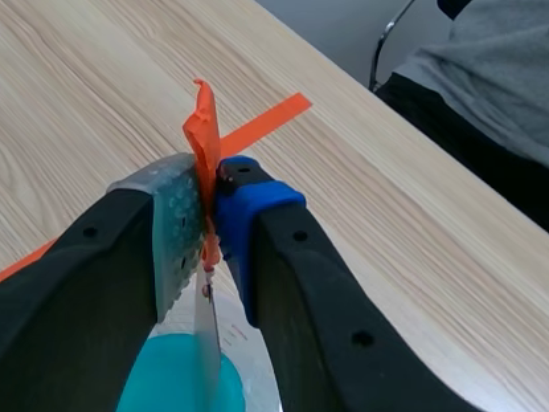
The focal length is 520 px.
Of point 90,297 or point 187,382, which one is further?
point 187,382

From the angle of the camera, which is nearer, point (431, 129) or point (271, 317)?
point (271, 317)

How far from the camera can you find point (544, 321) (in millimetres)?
410

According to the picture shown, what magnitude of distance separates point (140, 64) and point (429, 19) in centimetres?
64.6

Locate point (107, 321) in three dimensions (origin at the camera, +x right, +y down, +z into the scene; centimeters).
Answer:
(-2.8, 1.9, 8.8)

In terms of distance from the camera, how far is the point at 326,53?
1.051 meters

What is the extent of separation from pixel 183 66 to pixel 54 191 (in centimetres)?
17.1

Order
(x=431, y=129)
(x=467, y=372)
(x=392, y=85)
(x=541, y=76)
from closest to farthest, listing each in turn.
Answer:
(x=467, y=372) < (x=541, y=76) < (x=431, y=129) < (x=392, y=85)

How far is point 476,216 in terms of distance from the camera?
45.3 centimetres

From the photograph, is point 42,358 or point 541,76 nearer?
point 42,358

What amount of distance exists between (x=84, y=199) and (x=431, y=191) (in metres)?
0.289

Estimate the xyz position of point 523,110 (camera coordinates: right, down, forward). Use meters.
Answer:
(0.312, -0.120, 0.647)

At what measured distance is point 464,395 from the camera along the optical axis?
36.4 cm

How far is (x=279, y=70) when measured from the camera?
0.499m

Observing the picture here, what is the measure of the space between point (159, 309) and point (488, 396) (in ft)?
1.076

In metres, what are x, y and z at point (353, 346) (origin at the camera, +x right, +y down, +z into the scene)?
(0.010, 0.018, 0.067)

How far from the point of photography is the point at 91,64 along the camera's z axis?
45.2 cm

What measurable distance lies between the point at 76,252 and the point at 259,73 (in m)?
0.432

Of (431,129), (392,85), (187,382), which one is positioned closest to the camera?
(187,382)

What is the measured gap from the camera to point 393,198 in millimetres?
444

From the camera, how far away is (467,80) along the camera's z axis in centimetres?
69.0

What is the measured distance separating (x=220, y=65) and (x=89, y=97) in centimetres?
12.6

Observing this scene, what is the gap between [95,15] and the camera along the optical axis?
1.598 feet
